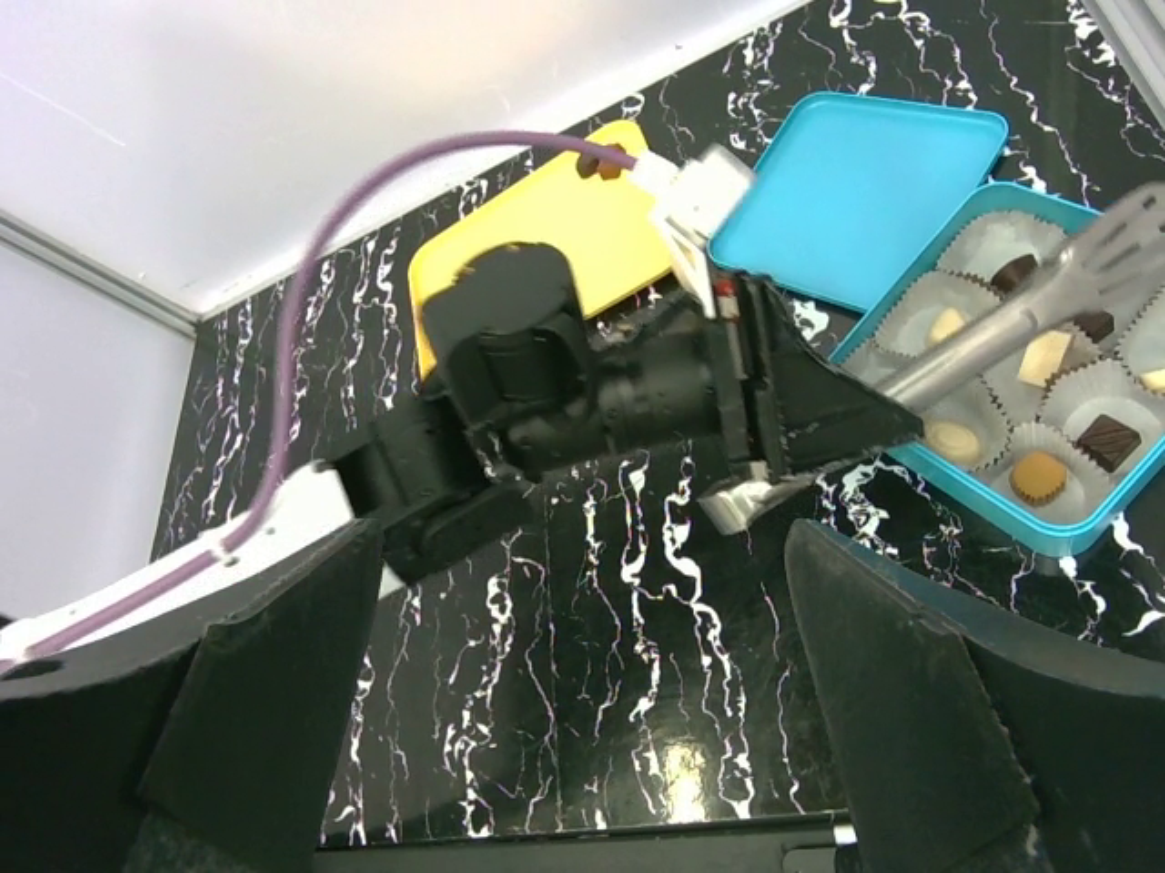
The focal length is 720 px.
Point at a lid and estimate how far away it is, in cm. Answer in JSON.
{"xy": [863, 177], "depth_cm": 59.1}
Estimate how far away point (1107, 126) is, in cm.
50.7
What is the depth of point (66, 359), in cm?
92.9
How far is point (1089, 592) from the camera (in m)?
0.41
